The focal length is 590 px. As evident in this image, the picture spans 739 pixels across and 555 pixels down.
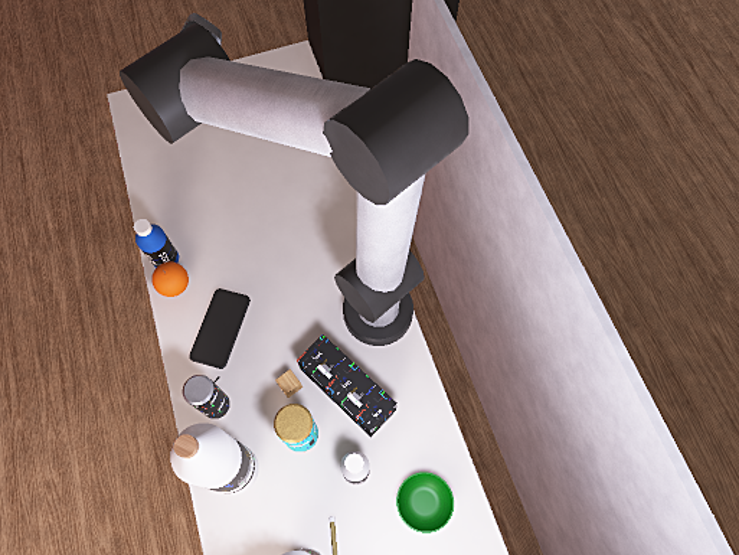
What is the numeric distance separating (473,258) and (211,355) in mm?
792

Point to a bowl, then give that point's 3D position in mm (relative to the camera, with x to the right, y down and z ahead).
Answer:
(425, 502), at (99, 397, 1032)

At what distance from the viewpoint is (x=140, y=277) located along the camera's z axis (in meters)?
2.20

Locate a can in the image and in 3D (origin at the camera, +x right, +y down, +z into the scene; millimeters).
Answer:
(296,427), at (-122, 249, 968)

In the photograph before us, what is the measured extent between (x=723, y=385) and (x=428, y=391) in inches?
56.44

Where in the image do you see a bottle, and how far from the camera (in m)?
[355, 467], 0.939 m

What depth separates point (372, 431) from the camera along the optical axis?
1.03 meters

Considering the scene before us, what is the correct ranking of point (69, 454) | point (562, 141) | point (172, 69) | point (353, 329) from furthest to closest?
point (562, 141)
point (69, 454)
point (353, 329)
point (172, 69)

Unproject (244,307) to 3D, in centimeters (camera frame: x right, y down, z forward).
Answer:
(-25.1, 6.1, 117.6)

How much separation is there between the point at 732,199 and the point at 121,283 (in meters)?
2.35

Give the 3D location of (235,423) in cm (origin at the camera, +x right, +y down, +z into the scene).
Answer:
(-25.1, 27.3, 109.1)

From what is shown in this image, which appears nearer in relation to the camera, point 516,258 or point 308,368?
point 308,368

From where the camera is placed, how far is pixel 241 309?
1.17 meters

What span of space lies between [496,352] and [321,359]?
2.459 ft

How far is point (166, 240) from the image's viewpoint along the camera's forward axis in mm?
1153

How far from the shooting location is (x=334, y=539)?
100.2 cm

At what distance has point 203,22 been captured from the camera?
88.2 centimetres

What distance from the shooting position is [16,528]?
184.3cm

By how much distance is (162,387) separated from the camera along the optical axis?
2.03 metres

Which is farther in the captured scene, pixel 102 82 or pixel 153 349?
pixel 102 82
